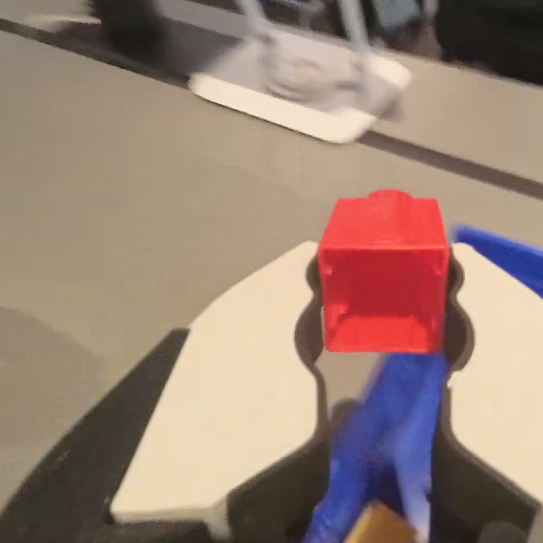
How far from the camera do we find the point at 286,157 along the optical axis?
0.509 meters

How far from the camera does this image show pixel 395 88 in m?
0.543

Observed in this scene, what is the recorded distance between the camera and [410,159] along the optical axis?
0.472 m

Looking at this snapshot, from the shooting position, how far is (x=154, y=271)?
45.0 centimetres

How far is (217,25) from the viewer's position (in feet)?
2.298

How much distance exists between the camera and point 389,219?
0.407ft

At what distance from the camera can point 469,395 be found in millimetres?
73

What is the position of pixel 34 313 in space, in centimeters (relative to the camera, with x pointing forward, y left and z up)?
(44.8, 18.7, -3.5)

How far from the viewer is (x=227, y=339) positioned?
9.5 centimetres

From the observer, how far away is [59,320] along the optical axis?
43.9 cm

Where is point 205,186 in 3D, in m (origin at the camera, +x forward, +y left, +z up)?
(0.505, 0.060, 0.086)

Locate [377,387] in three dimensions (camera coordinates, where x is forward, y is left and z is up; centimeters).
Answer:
(23.4, -5.5, -5.9)
